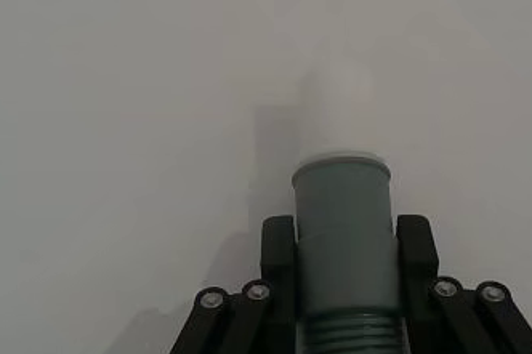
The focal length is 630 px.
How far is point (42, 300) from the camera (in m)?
0.18
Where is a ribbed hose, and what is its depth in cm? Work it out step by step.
Pixel: (342, 340)
Opposite edges: (305, 341), (403, 341)
Apparent size = 403 - 305 = 98 px
Real size ≈ 2.4 cm
Distance from the camera = focal length · real size / apparent size = 630 · 2.4 / 98 = 15.4 cm
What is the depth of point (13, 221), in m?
0.20
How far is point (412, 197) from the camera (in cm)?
19.3
